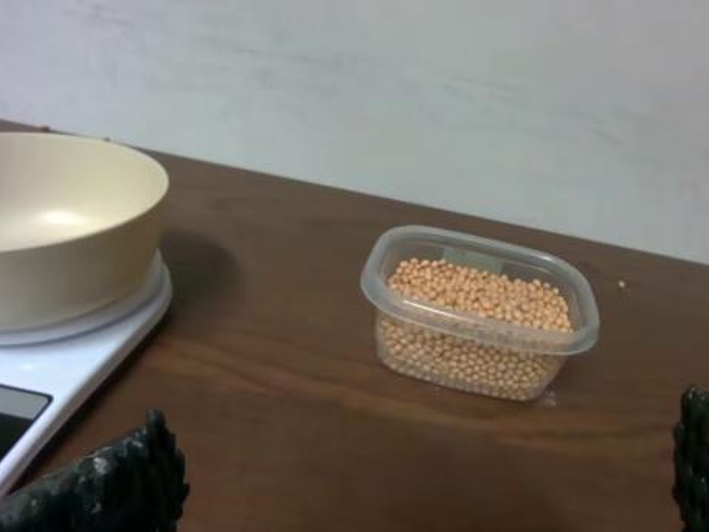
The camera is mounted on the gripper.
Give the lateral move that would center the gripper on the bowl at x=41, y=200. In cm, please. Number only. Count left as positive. 26.9
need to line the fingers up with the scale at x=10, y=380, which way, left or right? left
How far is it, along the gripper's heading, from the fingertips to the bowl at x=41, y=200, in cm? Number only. 27.4
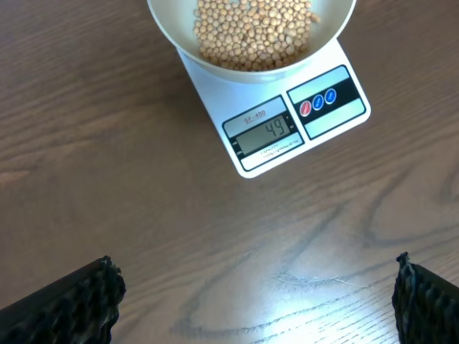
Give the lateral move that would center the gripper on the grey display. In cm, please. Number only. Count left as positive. -1.1
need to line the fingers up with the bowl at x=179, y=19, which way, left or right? left
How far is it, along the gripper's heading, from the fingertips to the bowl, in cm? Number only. 23.8
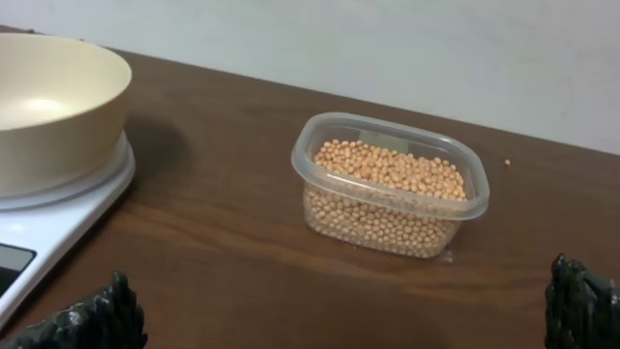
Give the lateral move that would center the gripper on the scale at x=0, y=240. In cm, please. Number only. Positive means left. 21.6
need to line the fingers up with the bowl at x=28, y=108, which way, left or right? left
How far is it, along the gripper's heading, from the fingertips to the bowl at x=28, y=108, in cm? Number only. 27.0
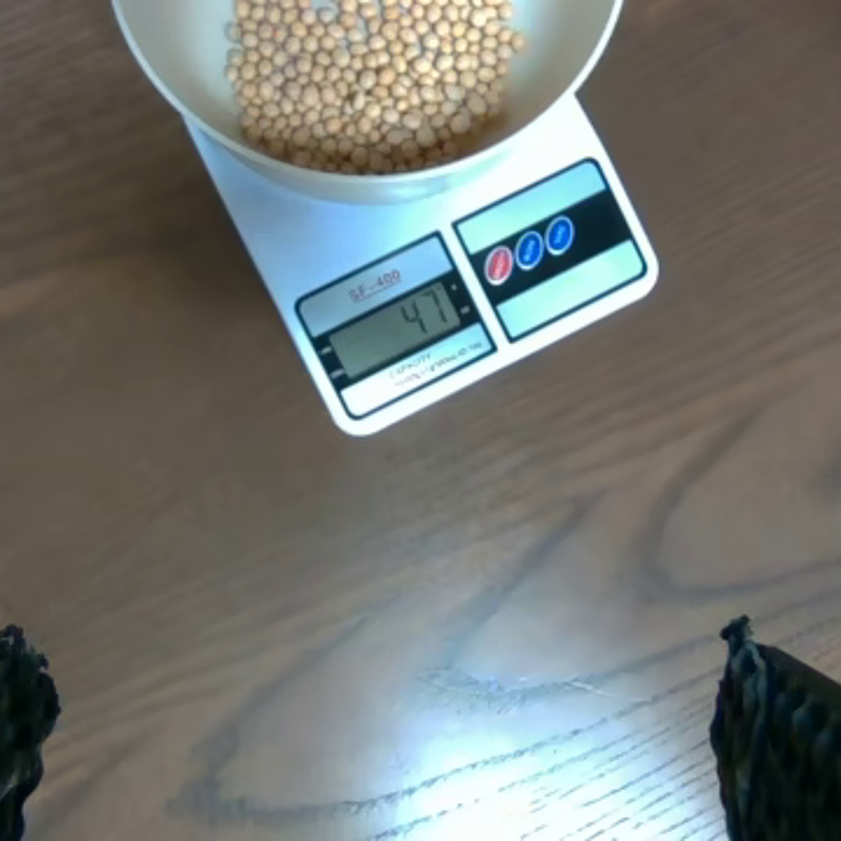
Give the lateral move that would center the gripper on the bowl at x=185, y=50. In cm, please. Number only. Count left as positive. 7.5
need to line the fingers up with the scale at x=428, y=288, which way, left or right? right
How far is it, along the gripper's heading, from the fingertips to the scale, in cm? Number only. 23.5
